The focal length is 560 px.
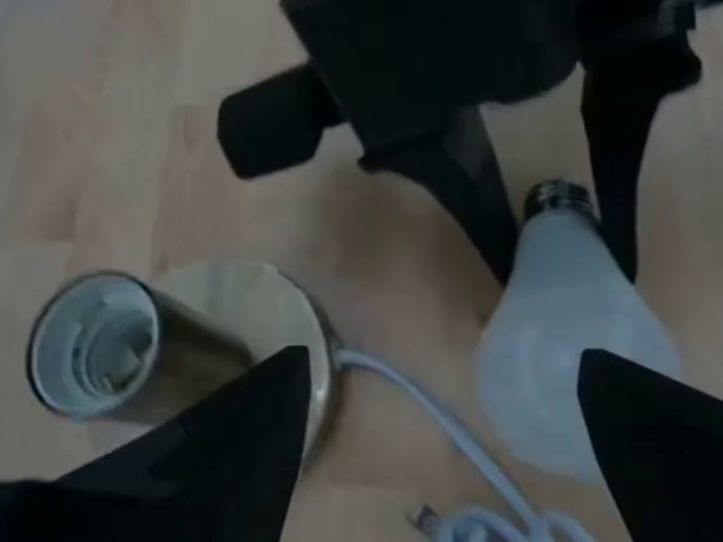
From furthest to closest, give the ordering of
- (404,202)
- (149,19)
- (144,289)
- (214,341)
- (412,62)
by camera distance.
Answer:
1. (149,19)
2. (404,202)
3. (214,341)
4. (144,289)
5. (412,62)

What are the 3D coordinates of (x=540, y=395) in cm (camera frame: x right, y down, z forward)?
(5.2, 3.6, 15.9)

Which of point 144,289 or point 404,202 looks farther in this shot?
point 404,202

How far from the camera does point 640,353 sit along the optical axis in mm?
158

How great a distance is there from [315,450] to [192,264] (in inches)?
3.56

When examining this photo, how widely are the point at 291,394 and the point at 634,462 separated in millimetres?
55

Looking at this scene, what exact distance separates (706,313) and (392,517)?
0.134m

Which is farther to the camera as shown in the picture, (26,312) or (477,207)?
(26,312)

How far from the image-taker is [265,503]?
0.083 m

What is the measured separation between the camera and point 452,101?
118 mm

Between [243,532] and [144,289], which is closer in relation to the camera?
[243,532]

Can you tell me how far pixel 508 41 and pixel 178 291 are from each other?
6.73 inches

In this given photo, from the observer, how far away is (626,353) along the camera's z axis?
15.7 cm

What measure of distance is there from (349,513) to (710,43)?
242mm

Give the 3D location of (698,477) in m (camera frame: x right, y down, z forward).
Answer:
(0.043, 0.027, 0.069)

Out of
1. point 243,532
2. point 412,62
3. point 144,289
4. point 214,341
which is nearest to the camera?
point 243,532

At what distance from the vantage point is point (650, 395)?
8.0 centimetres

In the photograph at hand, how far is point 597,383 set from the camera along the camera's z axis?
96 mm

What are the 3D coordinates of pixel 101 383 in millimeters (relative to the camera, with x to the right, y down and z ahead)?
(-74, 32, 162)

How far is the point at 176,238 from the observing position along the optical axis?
25.3cm

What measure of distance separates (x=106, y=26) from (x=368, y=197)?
0.619ft

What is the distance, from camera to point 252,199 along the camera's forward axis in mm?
252

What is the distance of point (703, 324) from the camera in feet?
0.633
